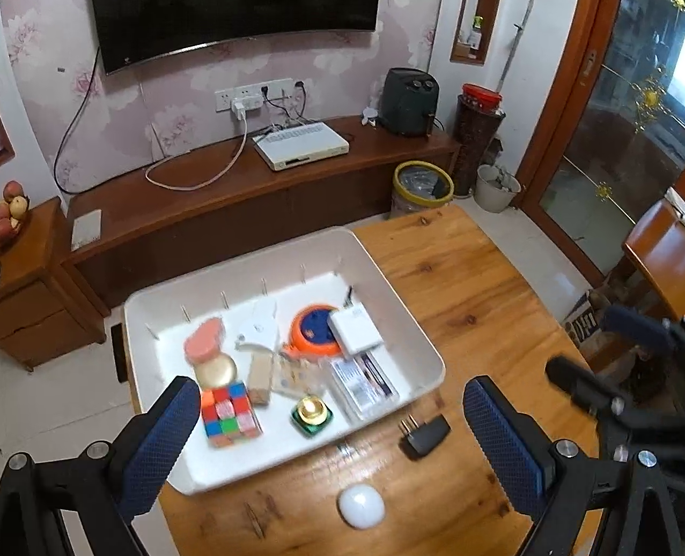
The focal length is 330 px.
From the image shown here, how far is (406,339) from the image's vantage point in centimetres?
37.9

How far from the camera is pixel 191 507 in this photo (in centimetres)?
27.3

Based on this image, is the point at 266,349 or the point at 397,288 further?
the point at 397,288

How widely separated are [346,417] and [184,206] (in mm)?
899

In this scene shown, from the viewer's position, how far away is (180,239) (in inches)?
41.46

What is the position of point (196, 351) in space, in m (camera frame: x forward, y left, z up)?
(0.365, 0.176, -0.088)

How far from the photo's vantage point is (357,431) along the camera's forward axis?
13.99 inches

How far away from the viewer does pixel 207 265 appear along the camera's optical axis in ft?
4.018

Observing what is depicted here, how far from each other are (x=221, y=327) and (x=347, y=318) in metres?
0.165

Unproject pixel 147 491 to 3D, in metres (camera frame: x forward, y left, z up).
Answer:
(0.063, 0.052, -0.057)

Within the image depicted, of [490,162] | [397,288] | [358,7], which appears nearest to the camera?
[397,288]

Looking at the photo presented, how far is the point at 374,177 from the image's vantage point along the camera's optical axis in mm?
1311

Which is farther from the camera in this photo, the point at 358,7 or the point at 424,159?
the point at 424,159

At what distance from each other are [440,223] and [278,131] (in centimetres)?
91.3

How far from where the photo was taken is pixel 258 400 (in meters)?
0.340

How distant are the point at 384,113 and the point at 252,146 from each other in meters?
0.607

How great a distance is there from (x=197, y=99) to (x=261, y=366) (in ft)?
3.722

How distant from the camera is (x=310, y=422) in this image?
1.040ft

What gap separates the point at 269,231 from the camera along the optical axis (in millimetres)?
1260

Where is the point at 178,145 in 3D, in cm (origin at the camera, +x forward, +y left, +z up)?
(113.9, 65.6, 54.0)

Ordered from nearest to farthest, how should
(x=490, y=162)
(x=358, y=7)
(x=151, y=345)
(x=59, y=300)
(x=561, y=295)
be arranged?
1. (x=151, y=345)
2. (x=59, y=300)
3. (x=358, y=7)
4. (x=561, y=295)
5. (x=490, y=162)

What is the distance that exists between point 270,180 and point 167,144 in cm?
49.1

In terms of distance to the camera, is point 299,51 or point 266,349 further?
point 299,51
